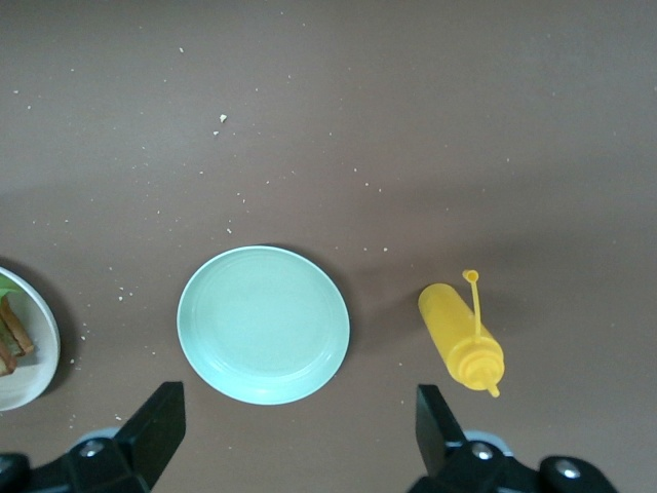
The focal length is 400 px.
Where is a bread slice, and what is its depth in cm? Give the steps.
Position in the image: (7, 315)
Endpoints: (3, 297), (25, 354)
Span in the image = √((25 - 3)² + (354 - 297)²) = 61 px
Actual span ≈ 7.3 cm
Depth = focal length × actual span / span in the image = 400 × 7.3 / 61 = 47.9 cm
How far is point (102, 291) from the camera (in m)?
0.477
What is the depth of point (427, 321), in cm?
42.0
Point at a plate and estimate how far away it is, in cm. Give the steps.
Position in the image: (263, 317)
Endpoints: (178, 325), (348, 325)
Span in the image = 348 - 178 = 170 px
Actual span ≈ 19.7 cm
Depth = focal length × actual span / span in the image = 400 × 19.7 / 170 = 46.4 cm
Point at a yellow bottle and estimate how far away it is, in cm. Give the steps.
Position in the image: (473, 356)
Endpoints: (438, 347), (488, 331)
Span in the image = √((488 - 438)² + (347 - 331)²) = 52 px
Actual span ≈ 4.6 cm
Depth = focal length × actual span / span in the image = 400 × 4.6 / 52 = 35.4 cm
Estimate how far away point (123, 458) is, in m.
0.107
